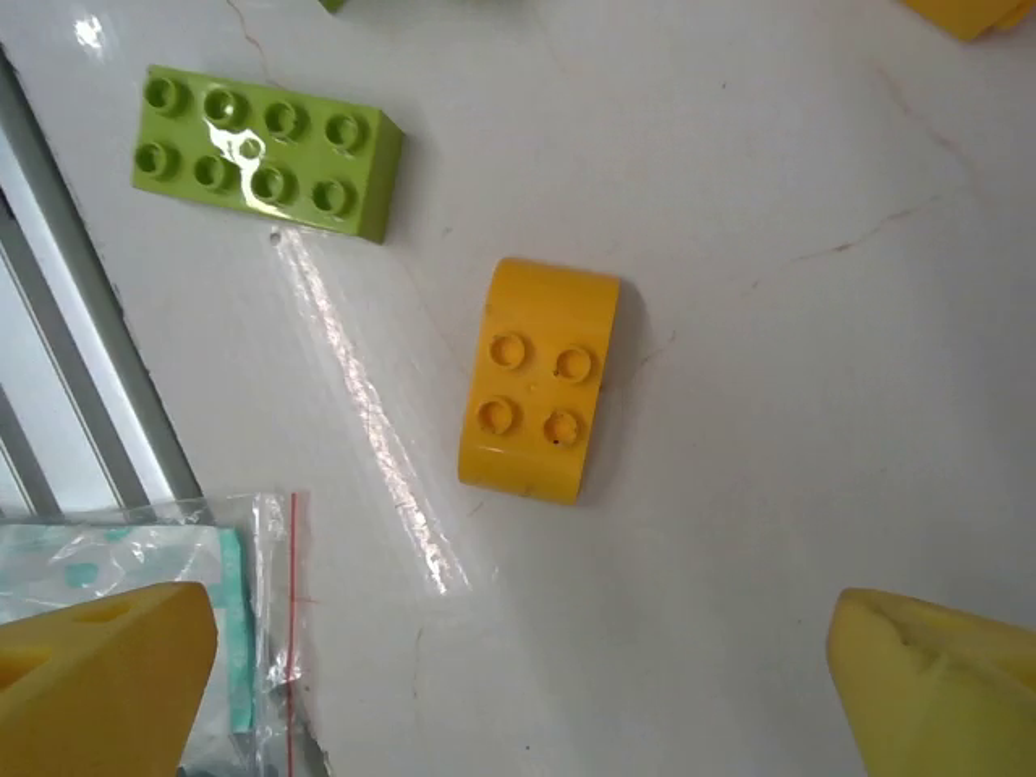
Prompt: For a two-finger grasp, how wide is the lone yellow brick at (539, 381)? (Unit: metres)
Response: 0.032

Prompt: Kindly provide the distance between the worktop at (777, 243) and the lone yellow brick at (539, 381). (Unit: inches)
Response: 2.8

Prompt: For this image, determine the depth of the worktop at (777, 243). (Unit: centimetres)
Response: 16.5

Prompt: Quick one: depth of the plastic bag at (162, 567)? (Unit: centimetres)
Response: 19.0

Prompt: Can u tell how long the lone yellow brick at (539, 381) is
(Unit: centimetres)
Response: 6.0

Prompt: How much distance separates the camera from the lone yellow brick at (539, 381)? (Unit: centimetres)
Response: 15.7

